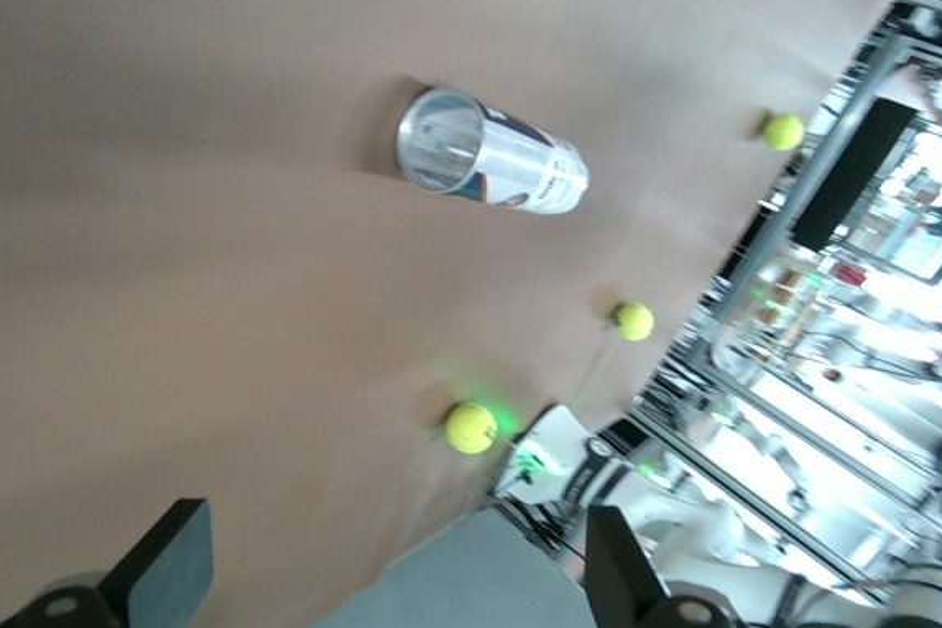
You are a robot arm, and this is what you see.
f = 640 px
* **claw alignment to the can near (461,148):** 26mm right; 145mm up
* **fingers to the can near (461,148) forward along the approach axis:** 311mm
